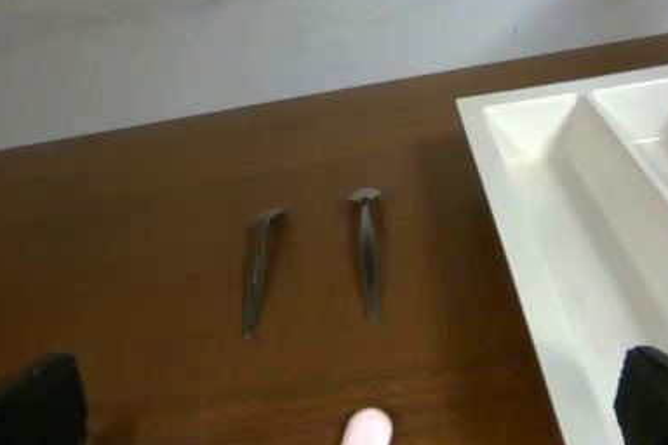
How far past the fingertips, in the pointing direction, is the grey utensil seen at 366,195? 31.2 centimetres in the pointing direction.
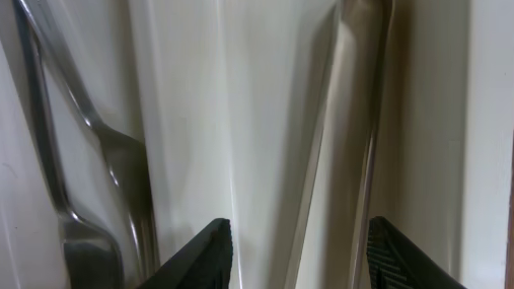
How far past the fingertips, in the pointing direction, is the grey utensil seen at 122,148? 5.3 centimetres in the pointing direction.
